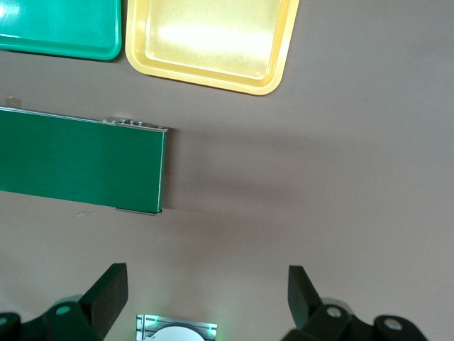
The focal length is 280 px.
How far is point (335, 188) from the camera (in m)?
0.546
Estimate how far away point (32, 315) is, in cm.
67.9
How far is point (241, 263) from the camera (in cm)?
60.8
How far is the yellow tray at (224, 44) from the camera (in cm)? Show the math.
Actual span ~ 26.8 cm
Edge pixels: (125, 47), (287, 47)
Apparent span = 287 - 125 = 162 px
Depth = focal length * actual span / apparent span = 280 * 26.8 / 162 = 46.3 cm
